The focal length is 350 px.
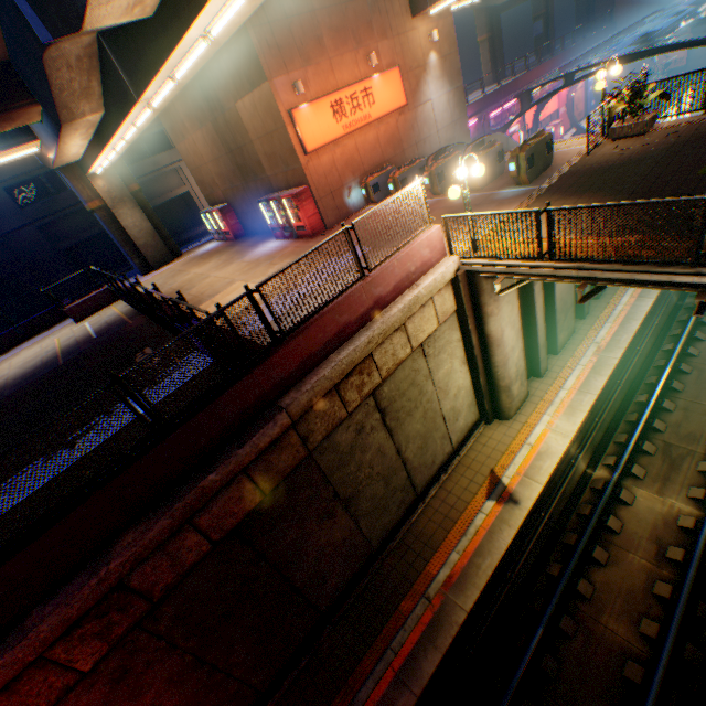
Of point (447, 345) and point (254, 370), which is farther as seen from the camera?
point (447, 345)

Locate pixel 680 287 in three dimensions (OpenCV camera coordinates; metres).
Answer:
(5.90, -1.18, 6.36)

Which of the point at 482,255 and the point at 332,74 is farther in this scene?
the point at 332,74

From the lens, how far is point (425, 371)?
9750 mm

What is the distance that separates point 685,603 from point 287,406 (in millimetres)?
10112

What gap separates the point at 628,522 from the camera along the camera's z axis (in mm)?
9797

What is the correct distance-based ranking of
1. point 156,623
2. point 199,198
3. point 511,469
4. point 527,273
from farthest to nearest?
1. point 199,198
2. point 511,469
3. point 527,273
4. point 156,623

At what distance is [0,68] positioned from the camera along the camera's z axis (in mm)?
11180

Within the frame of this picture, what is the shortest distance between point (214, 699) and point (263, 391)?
6719mm

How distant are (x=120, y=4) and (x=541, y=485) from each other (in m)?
14.3

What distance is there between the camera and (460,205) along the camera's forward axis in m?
12.5

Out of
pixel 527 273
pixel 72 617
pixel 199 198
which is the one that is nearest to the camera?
pixel 72 617

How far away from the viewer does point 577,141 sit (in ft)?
44.4

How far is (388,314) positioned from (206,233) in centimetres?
3006

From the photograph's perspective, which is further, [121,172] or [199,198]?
[199,198]

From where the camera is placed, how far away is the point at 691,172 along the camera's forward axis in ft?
27.9

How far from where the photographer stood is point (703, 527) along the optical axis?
29.0 ft

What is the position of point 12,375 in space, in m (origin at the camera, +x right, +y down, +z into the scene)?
(-15.21, 1.01, 15.78)

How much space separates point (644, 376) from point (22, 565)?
1764 centimetres

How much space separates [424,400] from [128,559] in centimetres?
739

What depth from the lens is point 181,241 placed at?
1308 inches

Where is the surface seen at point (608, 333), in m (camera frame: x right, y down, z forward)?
(9.98, -0.75, 13.79)

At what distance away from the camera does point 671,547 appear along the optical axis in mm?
8992
